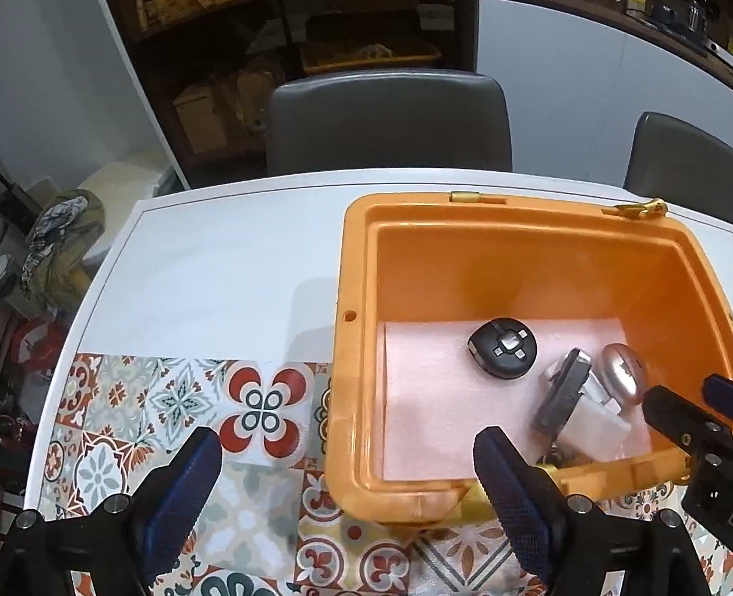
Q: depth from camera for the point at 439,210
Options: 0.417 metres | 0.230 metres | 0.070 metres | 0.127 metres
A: 0.230 metres
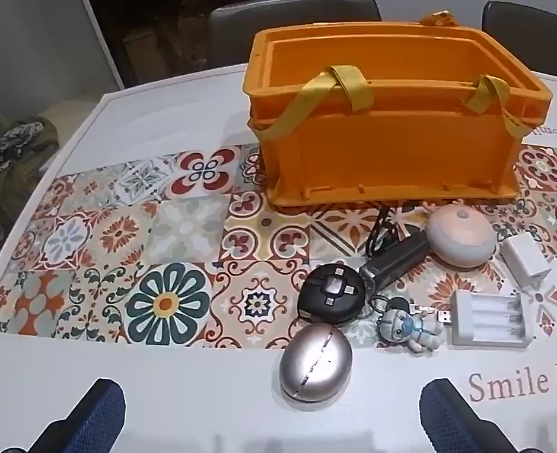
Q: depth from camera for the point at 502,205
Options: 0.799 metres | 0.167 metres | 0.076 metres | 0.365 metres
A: 0.365 metres
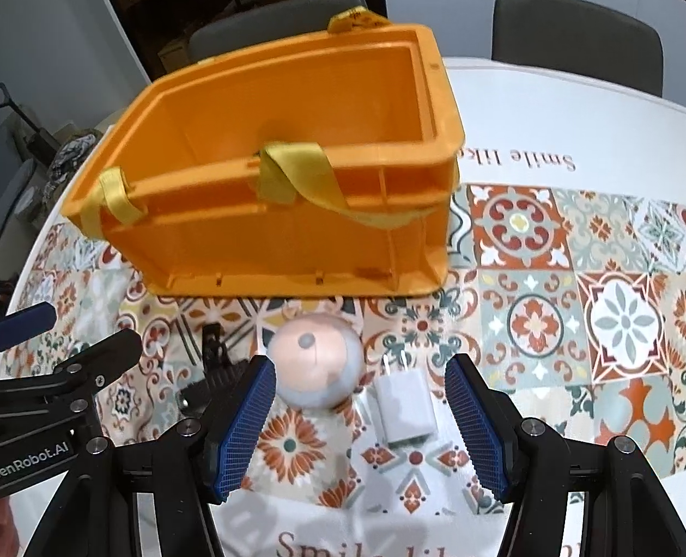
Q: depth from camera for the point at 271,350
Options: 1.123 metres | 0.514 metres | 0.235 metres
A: 0.235 metres
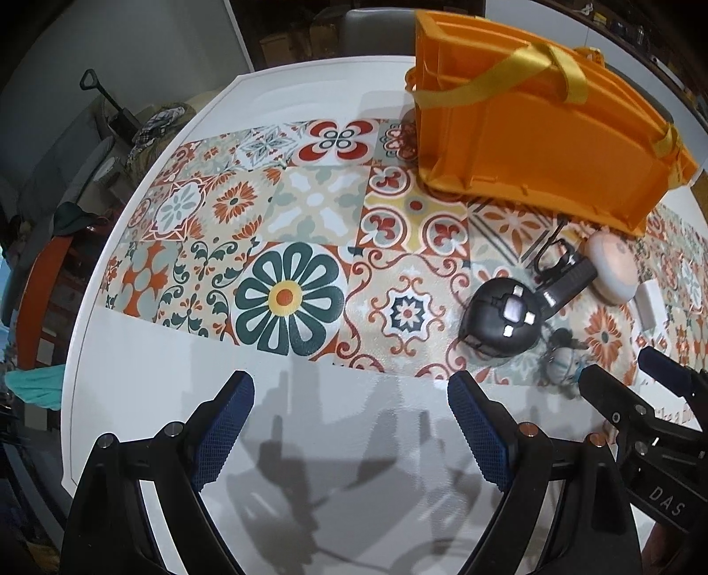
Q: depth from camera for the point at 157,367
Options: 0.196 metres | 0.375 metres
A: 0.196 metres
